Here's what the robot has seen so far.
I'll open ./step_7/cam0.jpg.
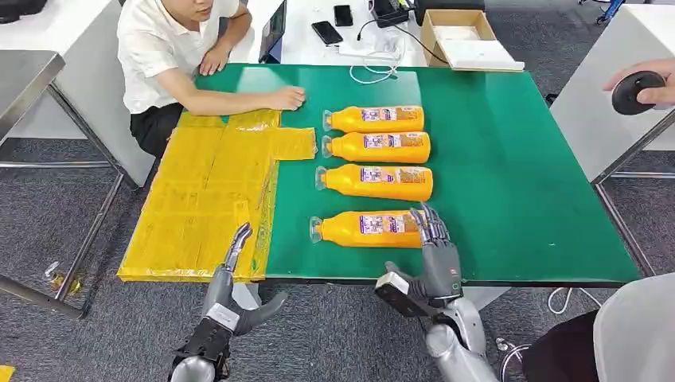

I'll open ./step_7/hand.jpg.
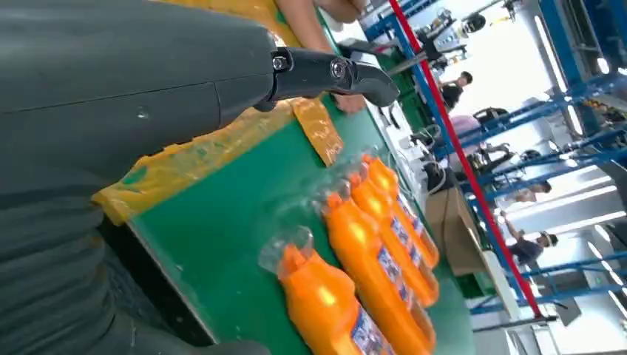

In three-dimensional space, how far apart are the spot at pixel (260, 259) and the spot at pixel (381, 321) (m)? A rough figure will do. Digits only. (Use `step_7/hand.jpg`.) 0.20
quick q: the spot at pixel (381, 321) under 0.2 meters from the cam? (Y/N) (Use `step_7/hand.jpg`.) N.
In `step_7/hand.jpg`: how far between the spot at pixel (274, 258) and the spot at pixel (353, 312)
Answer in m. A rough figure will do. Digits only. 0.10
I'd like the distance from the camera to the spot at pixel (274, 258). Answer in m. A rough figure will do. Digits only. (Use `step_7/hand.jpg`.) 0.33
